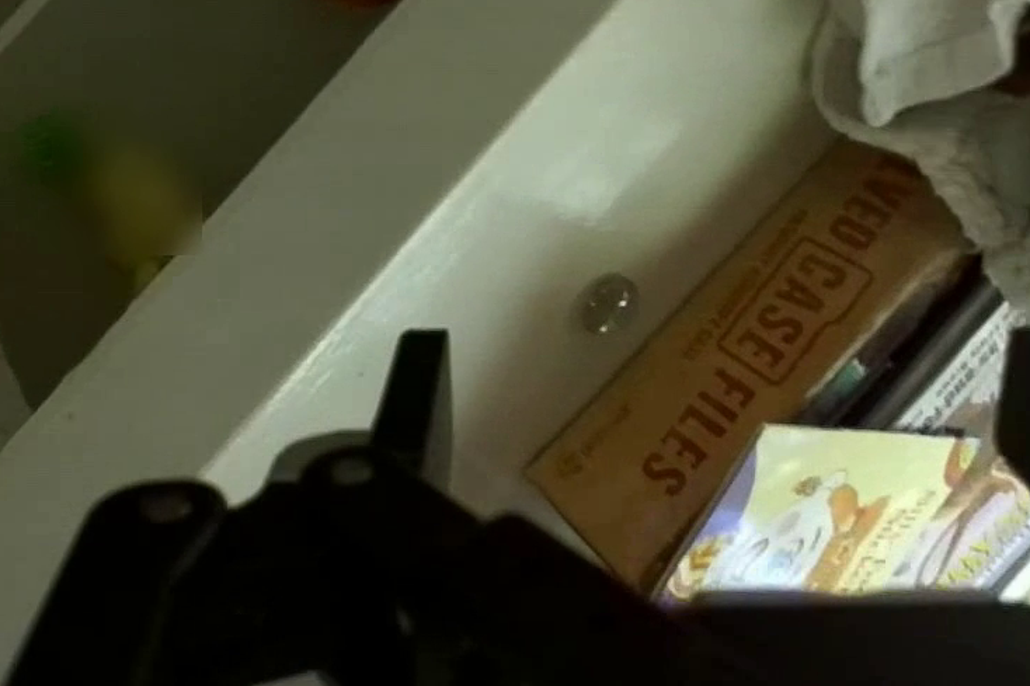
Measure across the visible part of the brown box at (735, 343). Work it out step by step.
True size ≈ 5.1 cm
Edge pixels: (689, 297), (800, 406)
Apparent size = √((800 - 689)² + (406 - 297)²) = 156 px
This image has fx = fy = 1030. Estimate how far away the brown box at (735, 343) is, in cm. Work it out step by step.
Depth = focal length · true size / apparent size = 1030 · 5.1 / 156 = 33.7 cm
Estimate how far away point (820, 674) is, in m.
0.087
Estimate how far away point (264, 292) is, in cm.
27.4
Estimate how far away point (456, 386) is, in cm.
30.1
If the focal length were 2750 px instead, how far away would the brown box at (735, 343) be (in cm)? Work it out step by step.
Depth = focal length · true size / apparent size = 2750 · 5.1 / 156 = 89.9 cm
